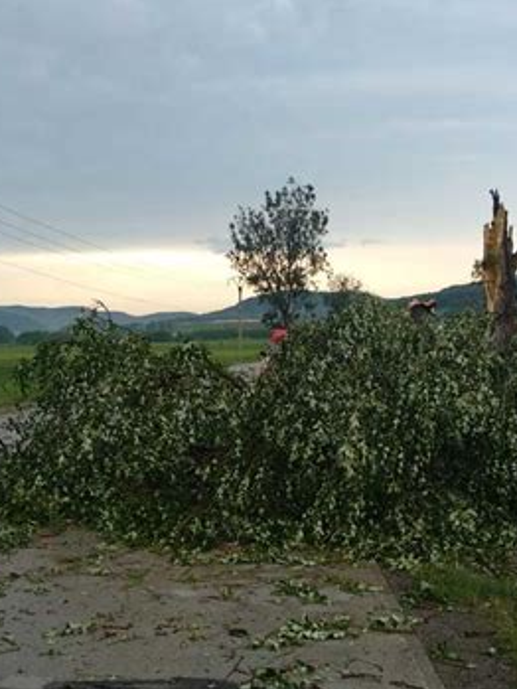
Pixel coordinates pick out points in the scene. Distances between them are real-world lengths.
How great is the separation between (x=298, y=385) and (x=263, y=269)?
29915 millimetres

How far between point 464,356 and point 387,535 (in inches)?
78.0

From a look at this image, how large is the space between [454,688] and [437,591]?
4.95 ft

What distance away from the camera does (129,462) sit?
7.93m

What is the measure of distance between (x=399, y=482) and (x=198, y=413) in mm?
1828

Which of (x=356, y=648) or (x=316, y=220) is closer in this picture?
(x=356, y=648)

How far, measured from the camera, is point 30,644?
16.5 ft

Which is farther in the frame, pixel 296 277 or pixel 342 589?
pixel 296 277

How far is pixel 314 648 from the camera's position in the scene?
497 cm

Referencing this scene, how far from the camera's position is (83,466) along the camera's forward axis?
8.14 metres

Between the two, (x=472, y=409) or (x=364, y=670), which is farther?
(x=472, y=409)

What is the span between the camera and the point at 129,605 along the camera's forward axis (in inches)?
227

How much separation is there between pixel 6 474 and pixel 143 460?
1.60m

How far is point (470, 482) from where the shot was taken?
758cm

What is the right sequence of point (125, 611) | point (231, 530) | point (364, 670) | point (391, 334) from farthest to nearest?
point (391, 334)
point (231, 530)
point (125, 611)
point (364, 670)

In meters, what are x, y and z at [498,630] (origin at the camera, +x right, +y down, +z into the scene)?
(1.35, 1.62, 5.32)

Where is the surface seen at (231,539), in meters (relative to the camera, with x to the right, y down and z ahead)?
(-0.21, 1.52, 7.32)

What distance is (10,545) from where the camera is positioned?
729 cm

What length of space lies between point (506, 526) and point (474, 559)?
0.52 m

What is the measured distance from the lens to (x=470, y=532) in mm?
7075

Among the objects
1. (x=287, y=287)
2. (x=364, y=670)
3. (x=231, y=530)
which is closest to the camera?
(x=364, y=670)

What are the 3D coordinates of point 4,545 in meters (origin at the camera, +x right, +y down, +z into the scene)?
(-1.96, 1.56, 7.27)

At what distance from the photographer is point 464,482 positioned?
7.61 m
